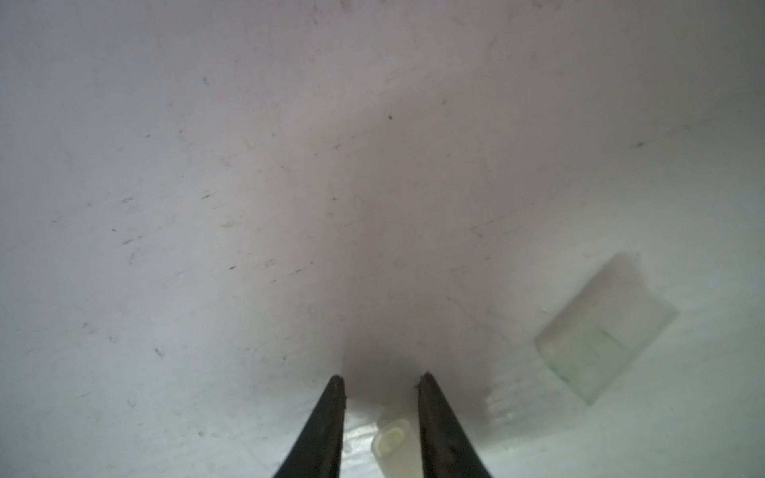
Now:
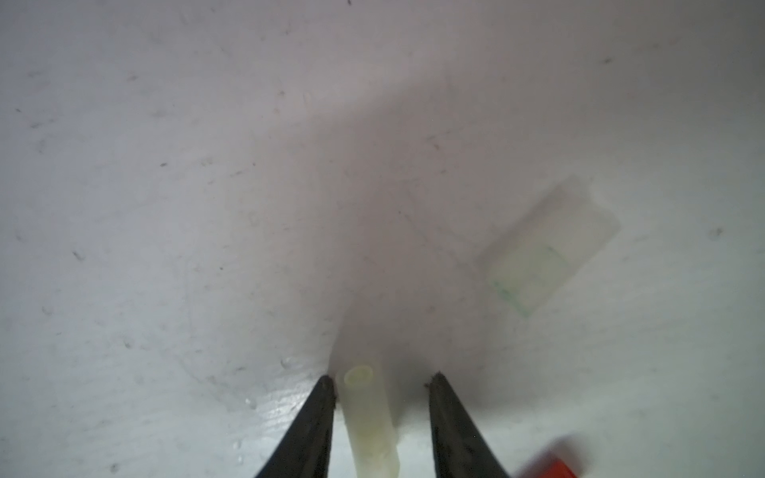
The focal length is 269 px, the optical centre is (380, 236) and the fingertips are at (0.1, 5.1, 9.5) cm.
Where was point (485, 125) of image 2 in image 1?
[526, 212]
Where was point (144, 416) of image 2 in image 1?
out of view
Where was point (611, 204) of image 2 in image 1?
[665, 285]
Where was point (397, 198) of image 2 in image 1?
[443, 284]
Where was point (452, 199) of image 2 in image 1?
[499, 283]
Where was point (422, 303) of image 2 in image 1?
[477, 385]
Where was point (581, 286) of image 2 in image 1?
[643, 371]
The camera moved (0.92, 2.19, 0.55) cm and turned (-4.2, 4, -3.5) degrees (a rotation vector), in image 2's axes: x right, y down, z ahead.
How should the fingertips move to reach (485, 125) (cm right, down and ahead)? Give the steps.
Match in image 1: (526, 212)
Lens distortion: small
Without the rotation = (526, 212) rotated by (4.2, -4, 3.5) degrees = (505, 201)
Parallax in y = 201 - 125 = 76 px
Pixels from centre = 201 - 236 = -35 px
Depth = (focal length * move down - pixels from centre * move ahead) / parallax = (269 * 2.19 - (-35) * 0.55) / 76 = (589.11 - (-19.25)) / 76 = 608.36 / 76 = 8.0 cm
Right of the camera: about 3.1 cm
Down from the camera: about -3.1 cm
From the fingertips = (right, down, depth) - fingertips = (3.1, -3.1, 8.0) - (0.1, 5.1, 9.5) = (3.0, -8.2, -1.5) cm
Between the fingers? no
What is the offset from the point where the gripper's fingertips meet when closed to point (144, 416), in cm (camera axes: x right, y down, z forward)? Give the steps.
Match in image 1: out of view, so can't triangulate
Depth by eye: about 10.0 cm
Right of the camera: about -8.8 cm
Down from the camera: about 6.3 cm
From the fingertips = (right, down, depth) - fingertips = (-8.8, 6.3, 10.0) - (0.1, 5.1, 9.5) = (-8.9, 1.2, 0.5) cm
Between the fingers? no
